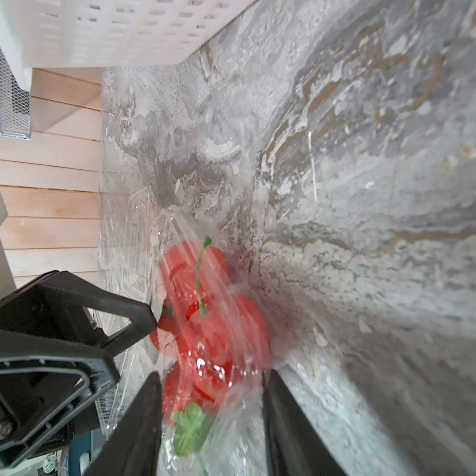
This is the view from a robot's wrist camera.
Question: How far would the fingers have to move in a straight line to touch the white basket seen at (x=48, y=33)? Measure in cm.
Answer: 15.6

